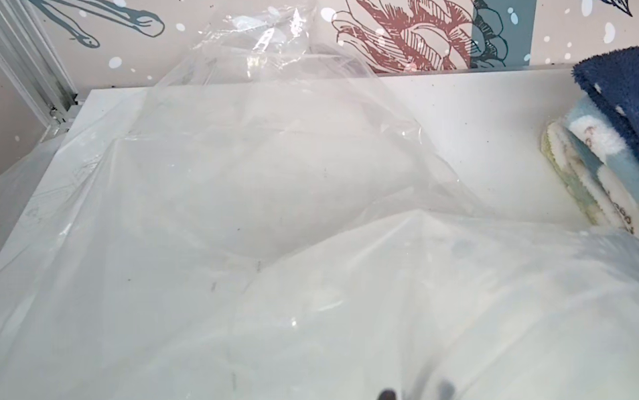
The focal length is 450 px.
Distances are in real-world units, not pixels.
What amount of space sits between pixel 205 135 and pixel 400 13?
277mm

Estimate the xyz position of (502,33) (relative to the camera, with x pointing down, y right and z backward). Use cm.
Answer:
(-21.3, 25.1, -56.4)

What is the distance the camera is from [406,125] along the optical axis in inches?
20.21

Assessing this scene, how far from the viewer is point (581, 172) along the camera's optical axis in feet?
1.288

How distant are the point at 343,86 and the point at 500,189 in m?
0.231

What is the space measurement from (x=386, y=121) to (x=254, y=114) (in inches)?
6.18

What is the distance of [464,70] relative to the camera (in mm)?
598

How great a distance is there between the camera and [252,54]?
581 millimetres

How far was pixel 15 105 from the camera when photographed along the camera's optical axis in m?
0.615

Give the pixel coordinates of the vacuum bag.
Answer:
[258,278]

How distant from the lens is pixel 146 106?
587 millimetres

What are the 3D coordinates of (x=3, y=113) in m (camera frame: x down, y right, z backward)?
(-0.100, -0.354, -0.600)

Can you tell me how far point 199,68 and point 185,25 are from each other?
0.171ft

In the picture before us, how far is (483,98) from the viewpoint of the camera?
528 millimetres

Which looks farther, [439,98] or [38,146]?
[38,146]

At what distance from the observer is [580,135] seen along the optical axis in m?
0.347

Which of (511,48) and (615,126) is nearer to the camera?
(615,126)

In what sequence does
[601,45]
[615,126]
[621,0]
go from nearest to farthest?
[615,126]
[621,0]
[601,45]
